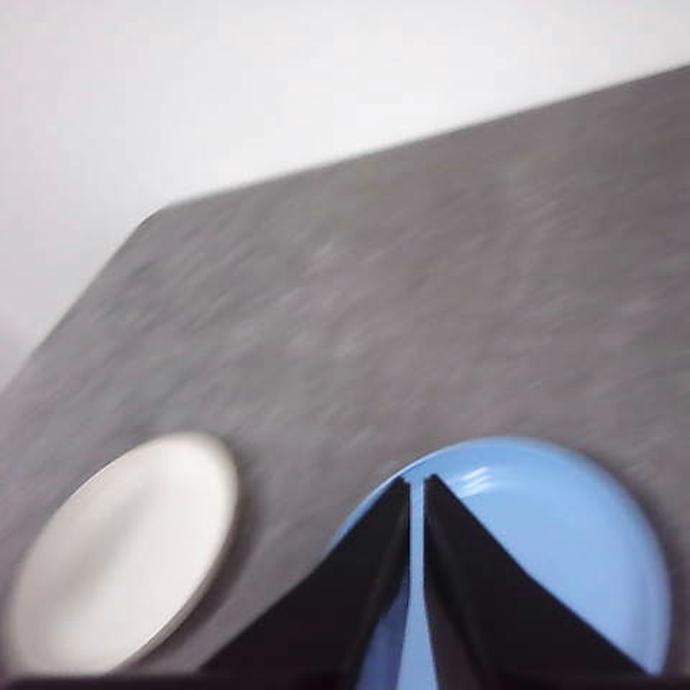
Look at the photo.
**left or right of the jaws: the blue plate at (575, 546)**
right

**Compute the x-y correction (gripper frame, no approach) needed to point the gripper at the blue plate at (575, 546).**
8.9 cm right, 16.3 cm down

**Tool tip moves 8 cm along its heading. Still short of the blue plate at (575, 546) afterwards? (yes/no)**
yes

